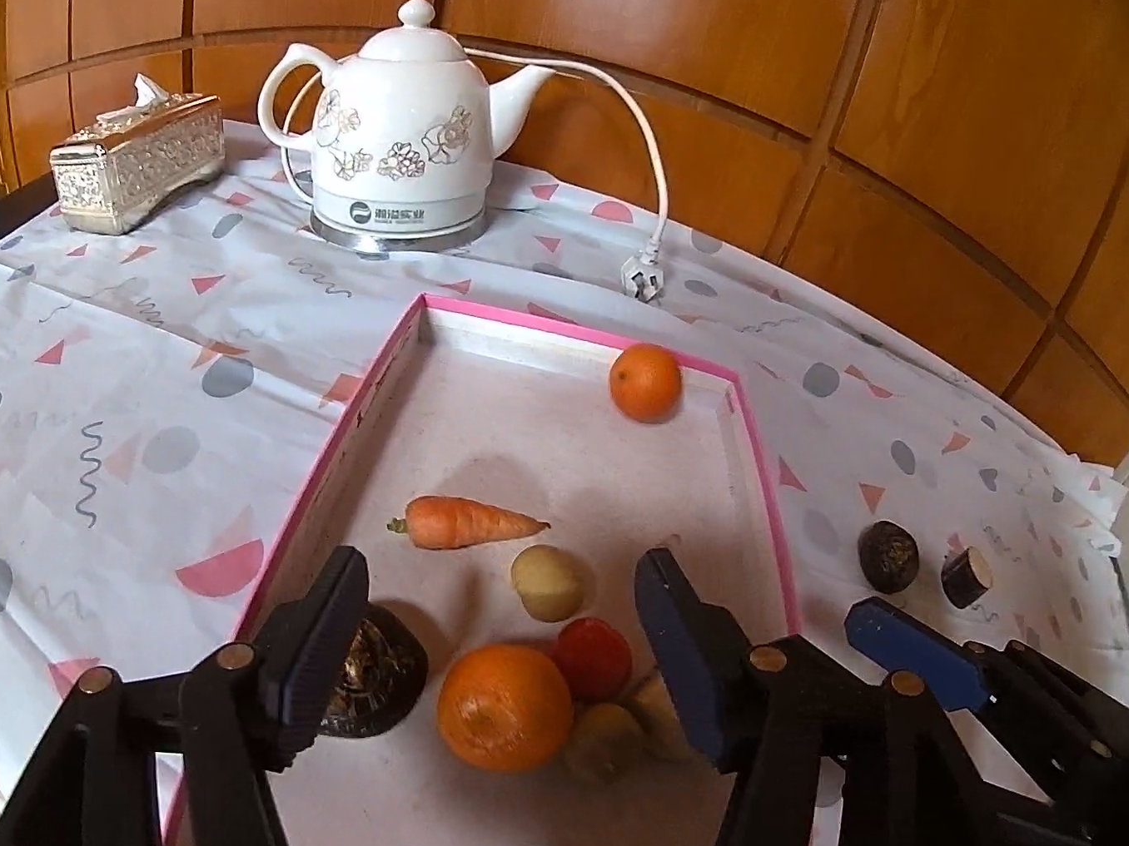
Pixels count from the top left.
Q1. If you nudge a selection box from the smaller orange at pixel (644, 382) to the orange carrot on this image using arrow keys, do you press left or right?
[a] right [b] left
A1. b

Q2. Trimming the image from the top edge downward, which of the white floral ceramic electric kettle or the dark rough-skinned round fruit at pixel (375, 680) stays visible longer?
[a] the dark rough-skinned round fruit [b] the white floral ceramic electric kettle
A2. a

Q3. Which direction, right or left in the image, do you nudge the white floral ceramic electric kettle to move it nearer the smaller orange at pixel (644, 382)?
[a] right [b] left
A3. a

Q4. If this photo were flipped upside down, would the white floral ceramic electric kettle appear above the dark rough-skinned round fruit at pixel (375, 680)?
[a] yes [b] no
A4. b

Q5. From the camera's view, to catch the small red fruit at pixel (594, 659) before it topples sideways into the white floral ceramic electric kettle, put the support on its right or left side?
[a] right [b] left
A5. b

